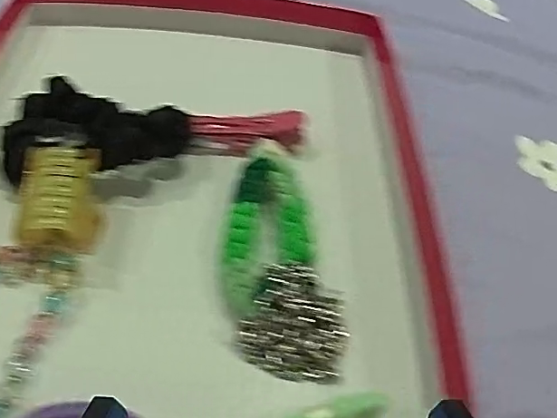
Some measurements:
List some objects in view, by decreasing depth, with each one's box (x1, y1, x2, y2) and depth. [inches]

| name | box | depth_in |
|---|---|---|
| black scrunchie | [0, 76, 192, 189] | 8.4 |
| silver chain | [236, 264, 349, 382] | 7.8 |

